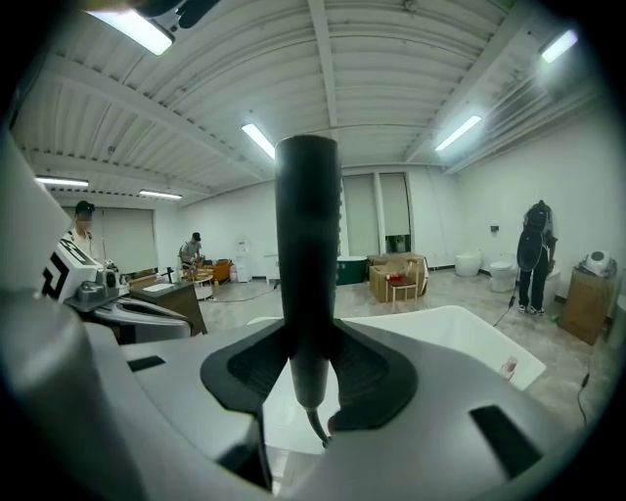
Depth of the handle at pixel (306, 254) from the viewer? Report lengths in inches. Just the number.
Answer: 2.6
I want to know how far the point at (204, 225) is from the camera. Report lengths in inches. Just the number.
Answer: 167.9
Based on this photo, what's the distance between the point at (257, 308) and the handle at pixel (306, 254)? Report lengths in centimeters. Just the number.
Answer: 270.8
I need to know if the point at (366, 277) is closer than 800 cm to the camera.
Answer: Yep
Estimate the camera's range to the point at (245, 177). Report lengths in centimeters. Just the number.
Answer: 372.4
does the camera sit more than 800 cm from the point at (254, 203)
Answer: Nope
